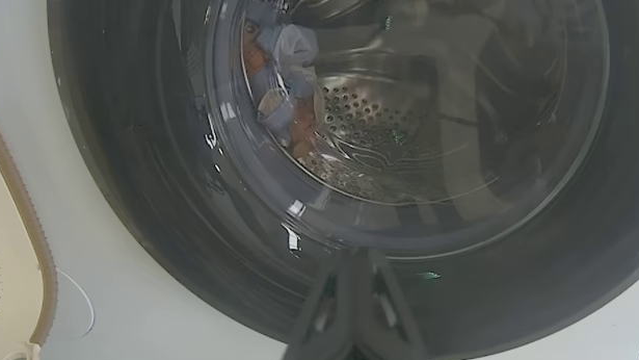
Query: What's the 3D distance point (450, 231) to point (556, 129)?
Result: 12cm
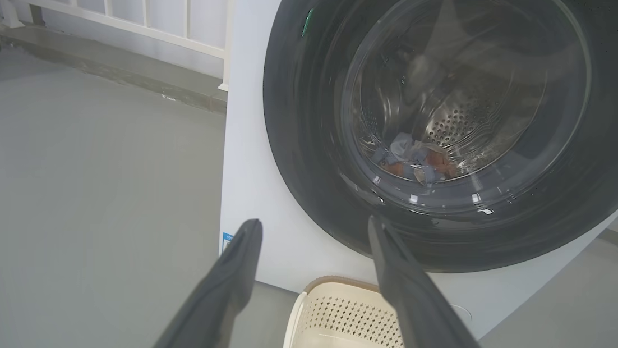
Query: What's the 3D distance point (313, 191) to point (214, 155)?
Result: 65cm
